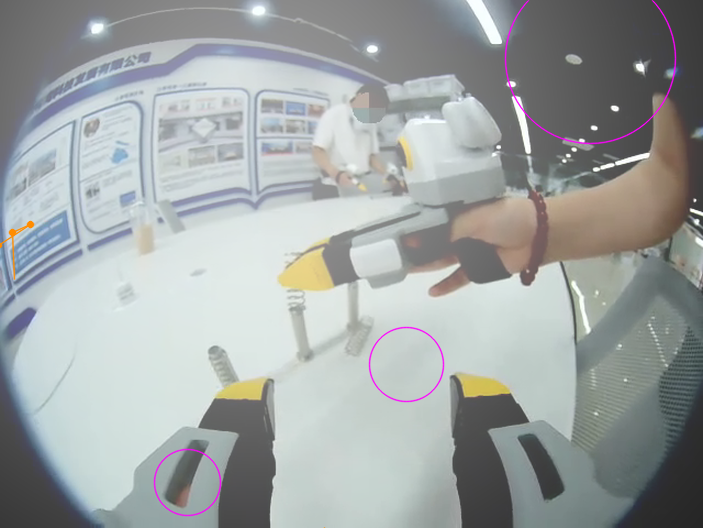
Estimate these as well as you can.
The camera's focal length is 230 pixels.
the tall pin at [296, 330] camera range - 20 centimeters
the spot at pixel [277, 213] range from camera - 95 centimeters
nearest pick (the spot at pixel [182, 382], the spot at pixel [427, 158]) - the spot at pixel [427, 158]
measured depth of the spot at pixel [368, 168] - 148 centimeters
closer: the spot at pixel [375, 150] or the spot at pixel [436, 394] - the spot at pixel [436, 394]
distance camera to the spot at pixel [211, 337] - 23 centimeters
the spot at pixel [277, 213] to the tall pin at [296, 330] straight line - 86 centimeters
